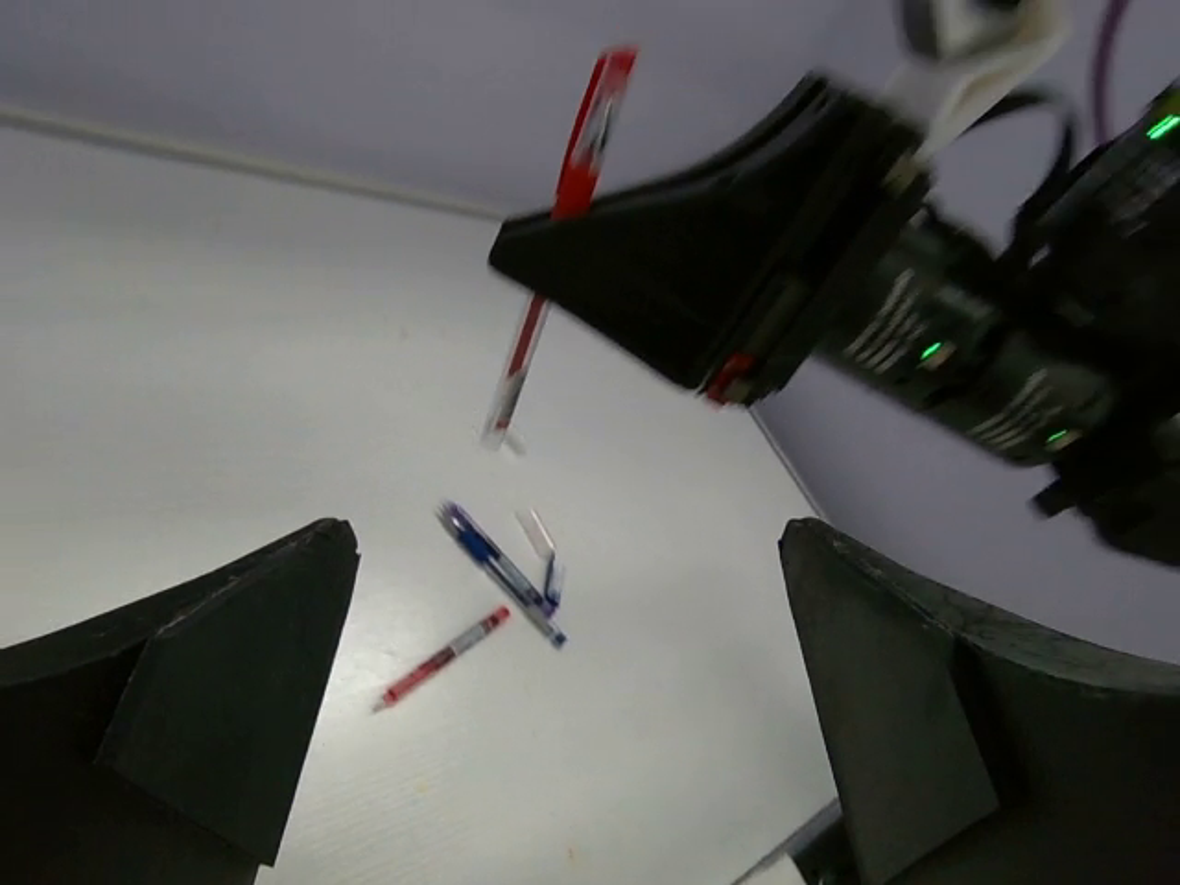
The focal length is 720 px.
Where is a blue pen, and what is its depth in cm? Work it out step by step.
Location: (461, 526)
Endpoints: (443, 507), (565, 640)
Size in pixels = √((565 − 443)² + (640 − 507)²) = 180 px
Physical size ≈ 13.6 cm
Distance = focal length × physical size / size in pixels = 720 × 13.6 / 180 = 54.4 cm
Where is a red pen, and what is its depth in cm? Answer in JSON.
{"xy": [472, 635], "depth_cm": 49.2}
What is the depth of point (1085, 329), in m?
0.221
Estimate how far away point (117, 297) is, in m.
0.501
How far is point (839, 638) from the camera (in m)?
0.117
